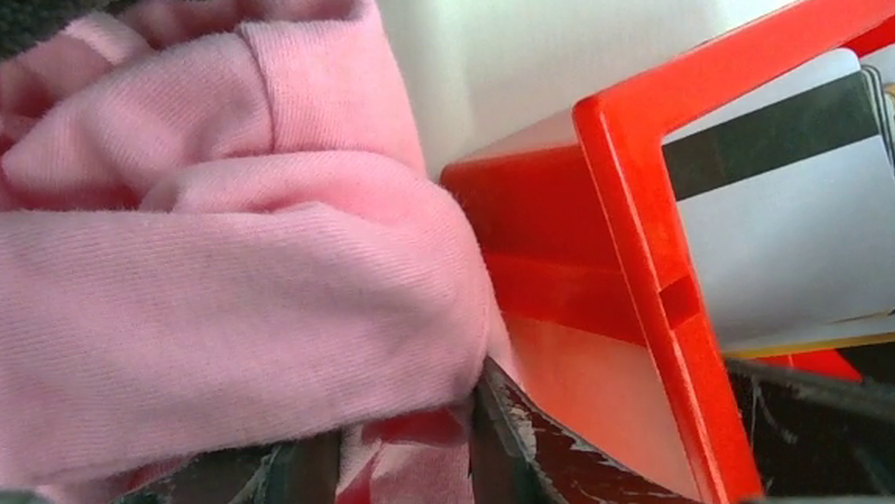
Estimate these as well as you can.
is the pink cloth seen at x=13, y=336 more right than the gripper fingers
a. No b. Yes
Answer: a.
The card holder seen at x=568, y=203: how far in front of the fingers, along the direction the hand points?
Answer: 0.006 metres
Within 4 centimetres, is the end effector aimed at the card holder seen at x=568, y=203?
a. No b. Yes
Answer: a.
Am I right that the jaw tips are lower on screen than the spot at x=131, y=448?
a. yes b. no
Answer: b.
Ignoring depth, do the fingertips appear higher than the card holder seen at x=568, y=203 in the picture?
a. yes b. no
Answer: b.
